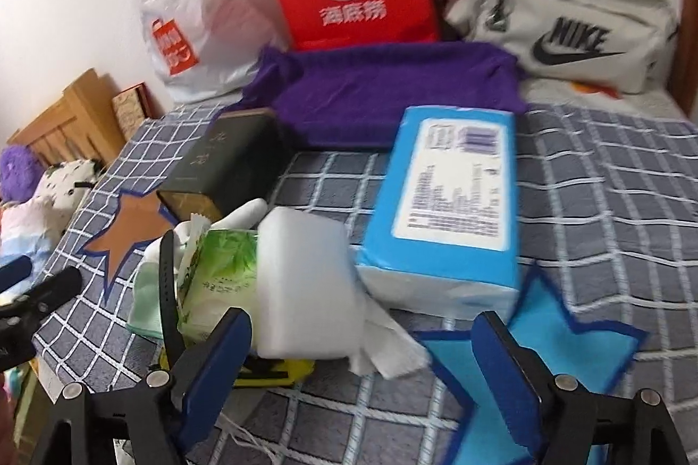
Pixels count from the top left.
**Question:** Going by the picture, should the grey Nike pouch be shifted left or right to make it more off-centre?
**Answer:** right

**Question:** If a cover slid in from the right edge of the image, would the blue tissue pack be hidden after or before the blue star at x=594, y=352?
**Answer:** after

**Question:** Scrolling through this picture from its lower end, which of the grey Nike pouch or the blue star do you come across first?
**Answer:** the blue star

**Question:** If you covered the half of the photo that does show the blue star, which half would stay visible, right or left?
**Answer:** left

